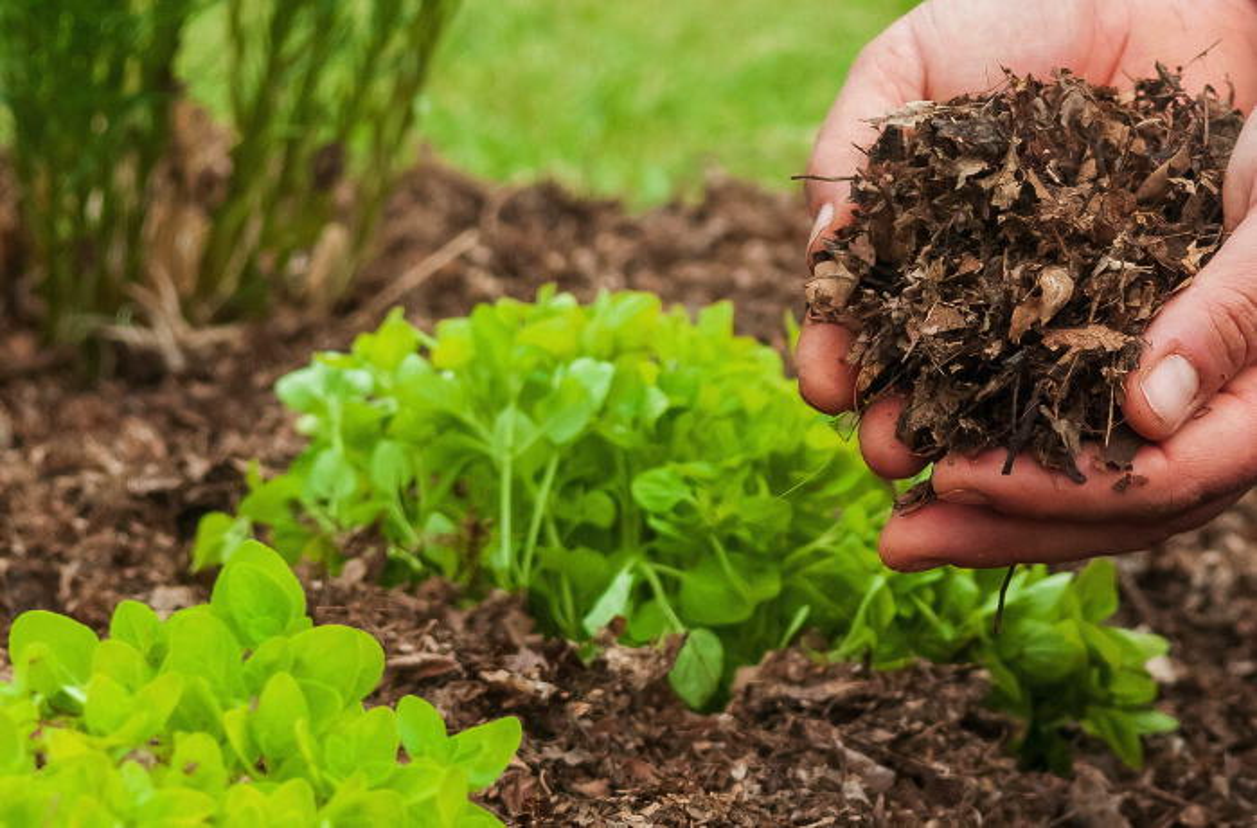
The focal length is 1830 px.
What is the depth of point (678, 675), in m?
0.562
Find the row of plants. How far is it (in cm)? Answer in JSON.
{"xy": [662, 512], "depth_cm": 56.2}
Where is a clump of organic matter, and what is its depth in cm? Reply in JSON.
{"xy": [1024, 258], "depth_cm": 49.2}
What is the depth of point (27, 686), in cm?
44.3
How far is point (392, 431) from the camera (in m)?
0.602
